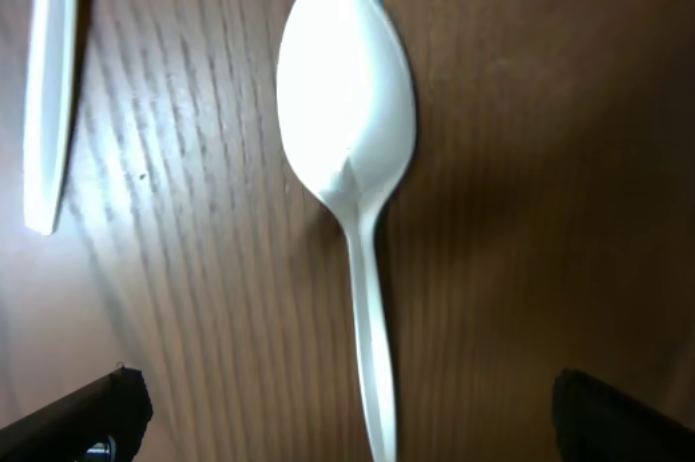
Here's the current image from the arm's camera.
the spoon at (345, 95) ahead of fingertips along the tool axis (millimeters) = 50
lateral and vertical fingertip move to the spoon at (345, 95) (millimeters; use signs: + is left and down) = (-1, -56)
